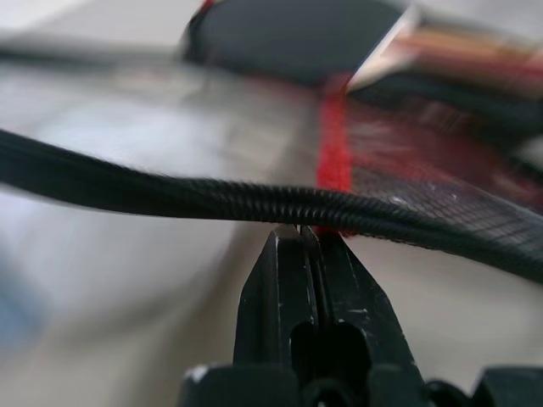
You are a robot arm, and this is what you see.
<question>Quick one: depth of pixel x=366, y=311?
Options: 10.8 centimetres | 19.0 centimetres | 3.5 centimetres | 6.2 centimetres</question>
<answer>6.2 centimetres</answer>
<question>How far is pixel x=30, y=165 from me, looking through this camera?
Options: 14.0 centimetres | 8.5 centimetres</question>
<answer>8.5 centimetres</answer>
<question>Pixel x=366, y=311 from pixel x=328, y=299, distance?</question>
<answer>0.7 centimetres</answer>
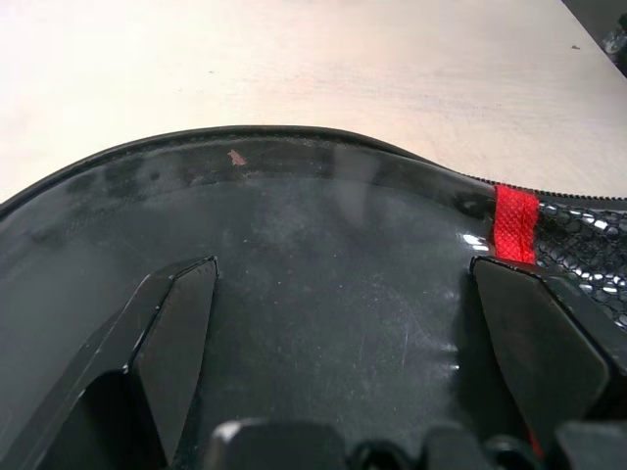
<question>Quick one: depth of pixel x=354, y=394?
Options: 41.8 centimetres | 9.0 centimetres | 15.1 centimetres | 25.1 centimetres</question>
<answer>9.0 centimetres</answer>
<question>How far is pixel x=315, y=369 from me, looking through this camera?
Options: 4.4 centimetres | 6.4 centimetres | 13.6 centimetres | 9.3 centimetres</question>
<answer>9.3 centimetres</answer>
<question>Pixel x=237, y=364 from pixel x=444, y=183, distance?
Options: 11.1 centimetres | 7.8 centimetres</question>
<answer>7.8 centimetres</answer>
